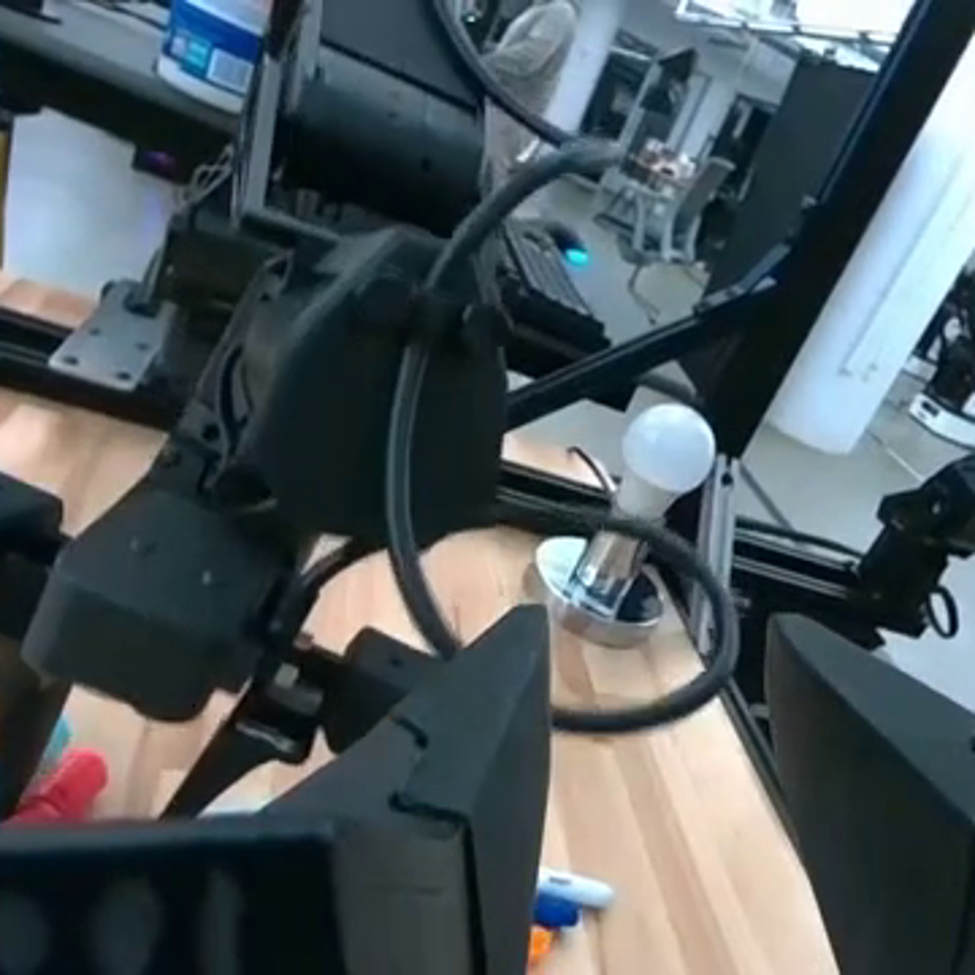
Q: In the wrist camera image, what side-to-side and up-down translation aligns the tool tip with the red marker?
[a] left 7.7 inches and down 5.8 inches
[b] right 7.7 inches and up 5.8 inches
[c] left 7.7 inches and up 5.8 inches
[d] right 7.7 inches and down 5.8 inches
A: [a]
Q: Along the direction of approach, how far does the red marker lie ahead of the tips?
[a] 21.5 inches
[b] 3.1 inches
[c] 5.9 inches
[d] 11.3 inches
A: [c]
